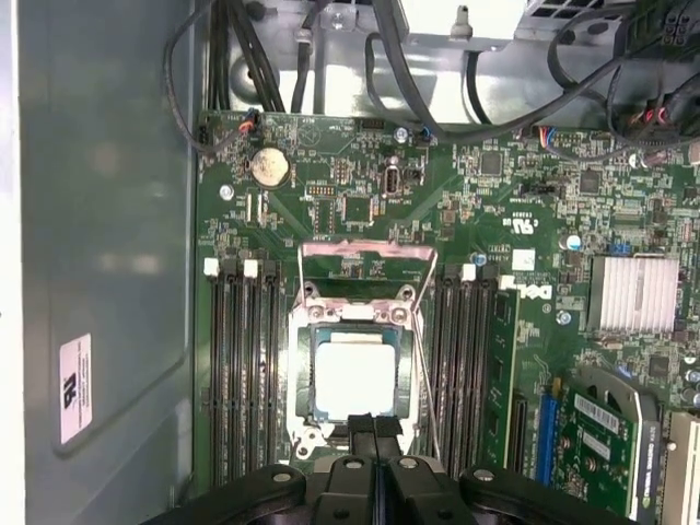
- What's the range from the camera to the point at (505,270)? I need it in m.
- approx. 0.251 m
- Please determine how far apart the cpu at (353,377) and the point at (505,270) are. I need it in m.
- approx. 0.107 m
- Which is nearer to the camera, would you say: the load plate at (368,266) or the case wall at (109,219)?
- the case wall
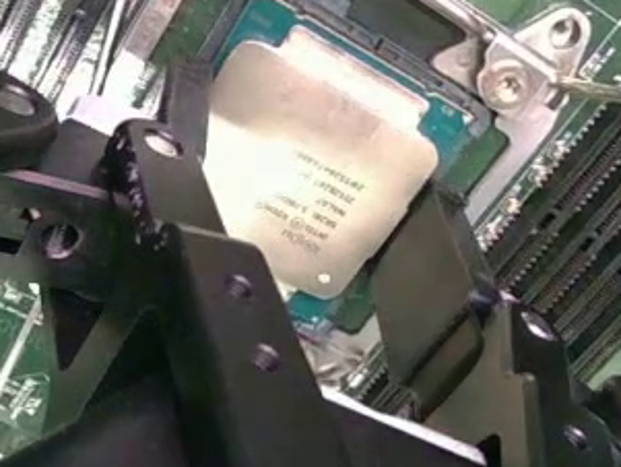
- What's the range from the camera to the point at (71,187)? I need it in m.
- approx. 0.101 m
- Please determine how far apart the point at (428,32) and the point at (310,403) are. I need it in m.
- approx. 0.089 m
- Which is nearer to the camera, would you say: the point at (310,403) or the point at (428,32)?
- the point at (310,403)
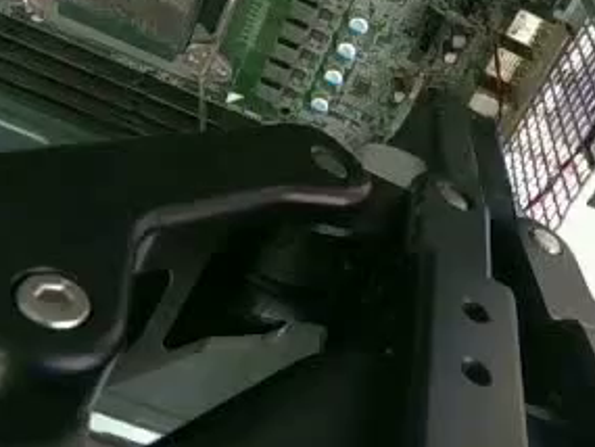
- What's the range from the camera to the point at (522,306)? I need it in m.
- approx. 0.111 m
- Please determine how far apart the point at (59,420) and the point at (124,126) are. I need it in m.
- approx. 0.329 m
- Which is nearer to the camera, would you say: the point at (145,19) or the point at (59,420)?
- the point at (59,420)
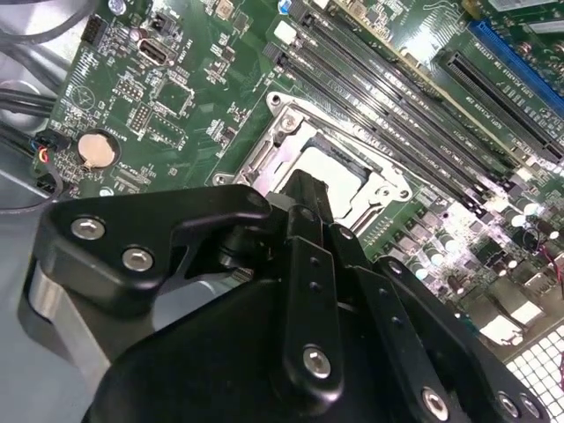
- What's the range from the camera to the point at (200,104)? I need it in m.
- approx. 0.190 m
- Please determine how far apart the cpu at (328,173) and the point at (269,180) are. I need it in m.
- approx. 0.034 m
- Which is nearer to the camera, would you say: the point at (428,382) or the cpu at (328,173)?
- the point at (428,382)
